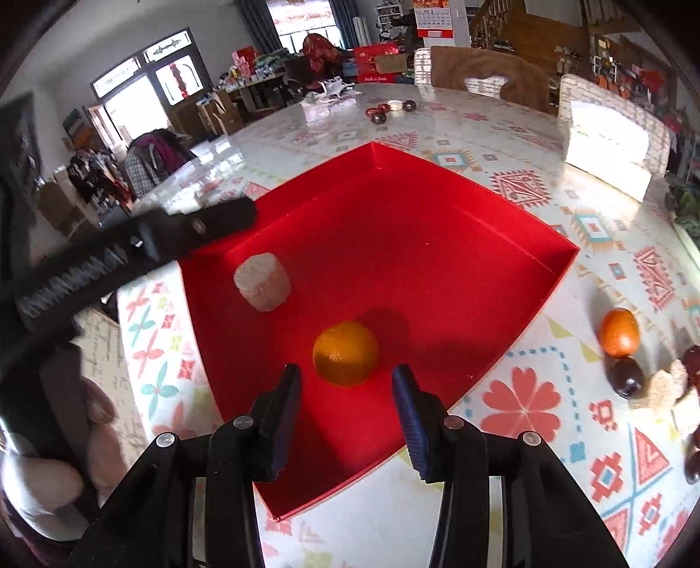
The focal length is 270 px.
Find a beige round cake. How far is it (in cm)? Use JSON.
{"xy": [263, 282], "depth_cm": 17.2}
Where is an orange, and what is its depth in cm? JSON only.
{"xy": [346, 358], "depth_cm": 12.9}
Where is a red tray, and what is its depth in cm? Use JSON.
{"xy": [565, 262], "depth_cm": 14.2}
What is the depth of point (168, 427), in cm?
15.6
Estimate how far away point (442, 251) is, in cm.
18.9
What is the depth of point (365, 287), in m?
0.19
